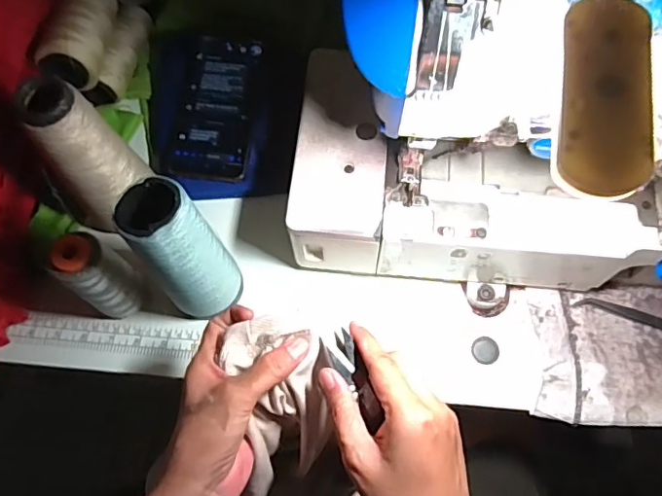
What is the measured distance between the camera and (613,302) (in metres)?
0.506

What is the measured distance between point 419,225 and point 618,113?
239 millimetres

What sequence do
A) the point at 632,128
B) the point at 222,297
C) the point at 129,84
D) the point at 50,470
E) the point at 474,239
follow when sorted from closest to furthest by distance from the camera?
the point at 632,128
the point at 474,239
the point at 222,297
the point at 129,84
the point at 50,470

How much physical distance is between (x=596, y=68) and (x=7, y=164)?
49.4 centimetres

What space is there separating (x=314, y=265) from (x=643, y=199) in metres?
0.280

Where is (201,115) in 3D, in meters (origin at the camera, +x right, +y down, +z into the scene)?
(-0.131, -0.134, 0.550)

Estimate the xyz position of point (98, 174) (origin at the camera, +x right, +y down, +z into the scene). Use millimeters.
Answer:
(-195, -62, 460)

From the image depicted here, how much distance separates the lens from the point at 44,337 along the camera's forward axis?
51.3 cm

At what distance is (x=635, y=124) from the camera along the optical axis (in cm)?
19.5

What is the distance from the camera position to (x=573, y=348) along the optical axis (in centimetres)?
49.1

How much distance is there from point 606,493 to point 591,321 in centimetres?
72.4

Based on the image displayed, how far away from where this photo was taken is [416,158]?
443 millimetres

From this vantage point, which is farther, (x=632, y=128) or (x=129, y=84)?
(x=129, y=84)

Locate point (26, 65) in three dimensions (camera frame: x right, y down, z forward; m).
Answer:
(-0.284, -0.171, 0.513)

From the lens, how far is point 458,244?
427 millimetres

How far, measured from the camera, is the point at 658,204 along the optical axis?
0.430 m

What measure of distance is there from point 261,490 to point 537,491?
346 mm

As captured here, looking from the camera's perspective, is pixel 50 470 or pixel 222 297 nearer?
pixel 222 297

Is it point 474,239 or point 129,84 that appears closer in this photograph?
point 474,239

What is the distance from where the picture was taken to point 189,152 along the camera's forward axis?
1.764 ft

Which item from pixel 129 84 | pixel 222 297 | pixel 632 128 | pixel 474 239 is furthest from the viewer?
pixel 129 84

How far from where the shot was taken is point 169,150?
21.33 inches

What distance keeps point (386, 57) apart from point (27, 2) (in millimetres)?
404
